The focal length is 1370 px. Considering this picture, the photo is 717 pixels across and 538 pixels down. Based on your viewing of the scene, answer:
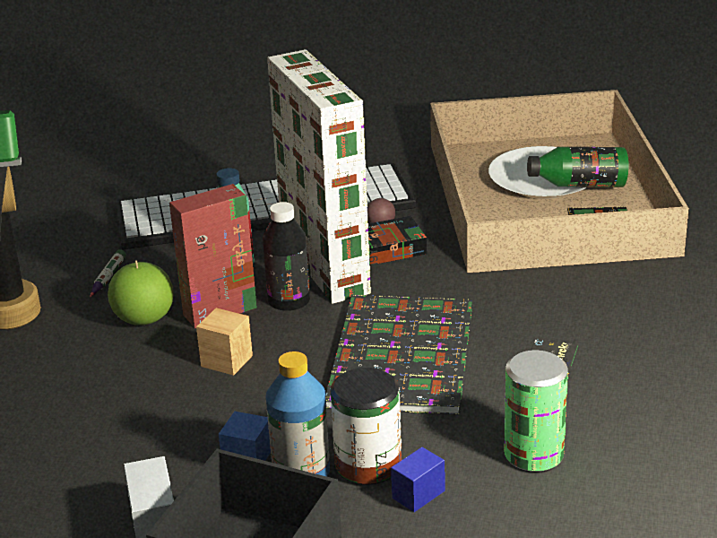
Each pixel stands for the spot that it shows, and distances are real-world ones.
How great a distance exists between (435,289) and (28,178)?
728 millimetres

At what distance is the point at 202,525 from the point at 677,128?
1164mm

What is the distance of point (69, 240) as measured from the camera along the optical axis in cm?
199.7

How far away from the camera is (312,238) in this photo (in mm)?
1833

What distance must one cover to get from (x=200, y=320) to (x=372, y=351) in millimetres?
239

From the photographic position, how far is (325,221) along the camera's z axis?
1.763 meters

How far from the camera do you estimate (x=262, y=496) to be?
1.443m

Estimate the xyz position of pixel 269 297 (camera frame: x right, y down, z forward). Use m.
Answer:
(-0.118, 0.037, 1.818)

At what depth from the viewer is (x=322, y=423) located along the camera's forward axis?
1.477 m

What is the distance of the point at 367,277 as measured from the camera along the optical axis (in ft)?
5.987

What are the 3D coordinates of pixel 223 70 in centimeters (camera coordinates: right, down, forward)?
(-24.8, -36.4, 252.2)

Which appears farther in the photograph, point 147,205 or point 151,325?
point 147,205

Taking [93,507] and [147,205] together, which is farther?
[147,205]

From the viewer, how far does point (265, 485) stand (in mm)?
1432

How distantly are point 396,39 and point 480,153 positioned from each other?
524mm

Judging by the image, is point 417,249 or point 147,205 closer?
point 417,249

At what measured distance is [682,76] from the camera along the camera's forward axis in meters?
2.414

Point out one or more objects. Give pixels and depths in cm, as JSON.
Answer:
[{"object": "bottle", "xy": [286, 260], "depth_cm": 177.2}, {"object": "box", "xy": [322, 169], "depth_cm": 172.6}]
